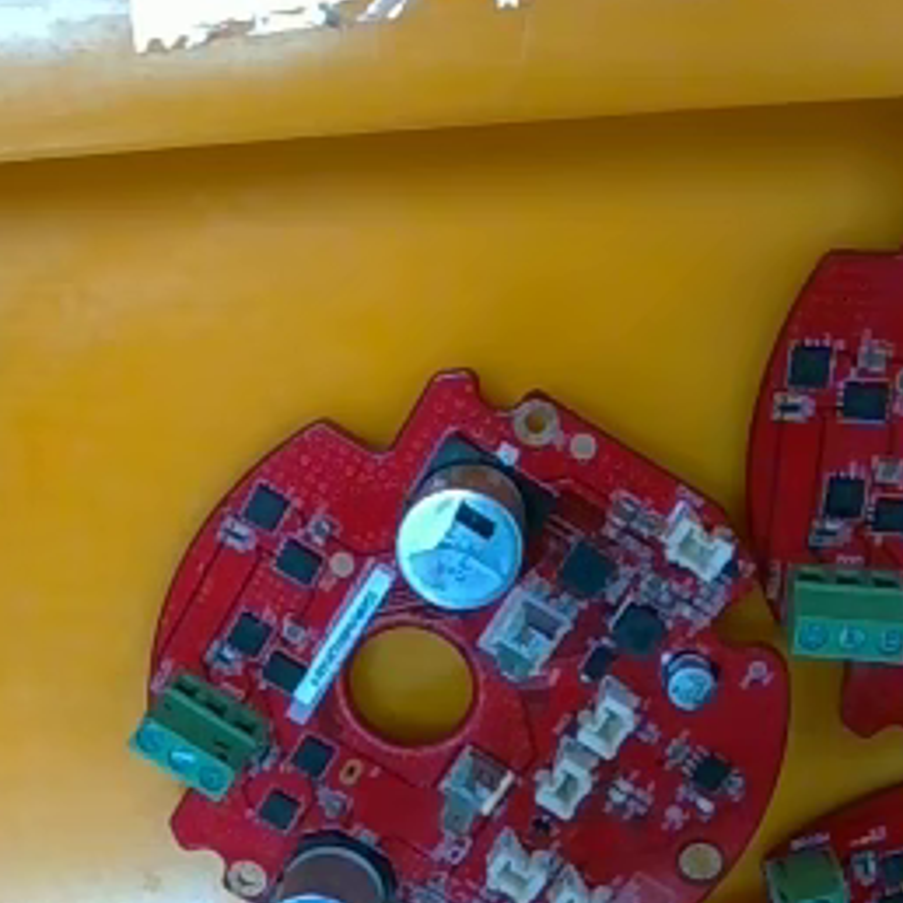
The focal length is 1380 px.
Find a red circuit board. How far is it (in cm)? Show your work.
Pixel: (677, 803)
Endpoints: (206, 523), (728, 862)
Apparent size = √((728 - 206)² + (862 - 523)²) = 622 px
Actual size ≈ 9.1 cm
Depth = focal length × actual size / apparent size = 1380 × 9.1 / 622 = 20.2 cm
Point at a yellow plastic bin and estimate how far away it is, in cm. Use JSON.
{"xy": [5, 71], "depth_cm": 11.1}
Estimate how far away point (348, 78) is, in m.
0.111
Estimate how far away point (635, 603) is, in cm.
19.0
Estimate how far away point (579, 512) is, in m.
0.187
